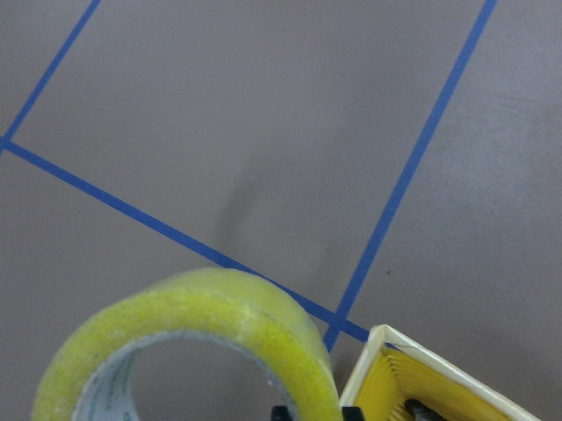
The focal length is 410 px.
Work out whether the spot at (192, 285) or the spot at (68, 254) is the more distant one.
the spot at (68, 254)
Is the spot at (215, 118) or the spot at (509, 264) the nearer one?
the spot at (509, 264)
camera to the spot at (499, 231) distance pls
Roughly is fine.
34cm
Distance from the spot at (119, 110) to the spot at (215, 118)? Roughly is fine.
10cm
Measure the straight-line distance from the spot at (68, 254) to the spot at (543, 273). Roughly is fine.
42cm
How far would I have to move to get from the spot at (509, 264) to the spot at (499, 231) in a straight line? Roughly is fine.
3cm
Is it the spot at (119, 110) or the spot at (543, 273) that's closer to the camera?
the spot at (543, 273)
